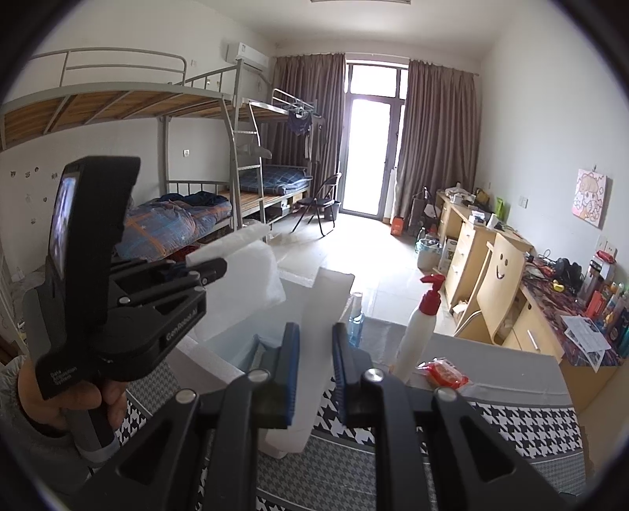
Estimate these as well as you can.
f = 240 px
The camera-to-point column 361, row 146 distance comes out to 3.36 meters.
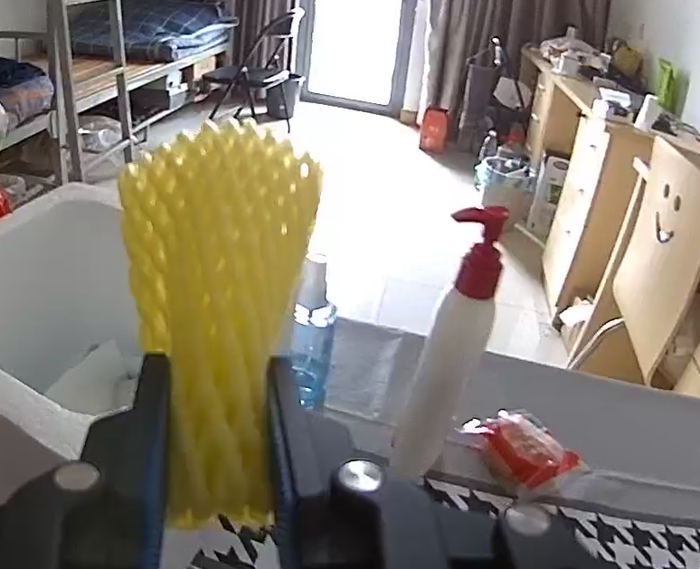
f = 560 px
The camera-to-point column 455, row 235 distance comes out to 2.44 meters.
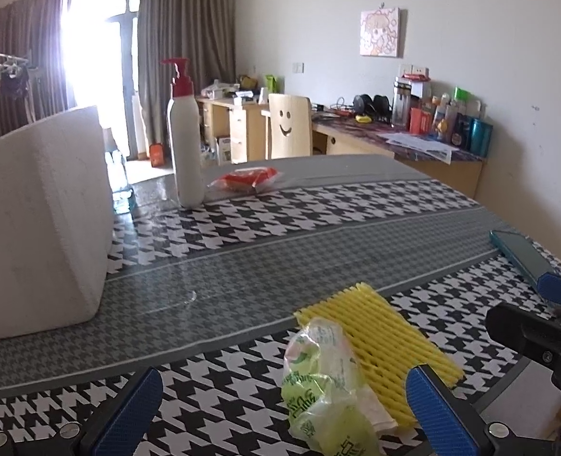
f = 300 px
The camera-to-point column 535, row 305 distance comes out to 0.22 meters.
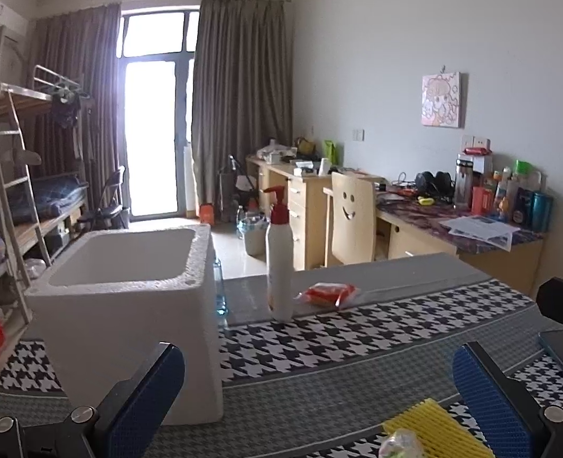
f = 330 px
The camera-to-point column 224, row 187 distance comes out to 3.37 meters.
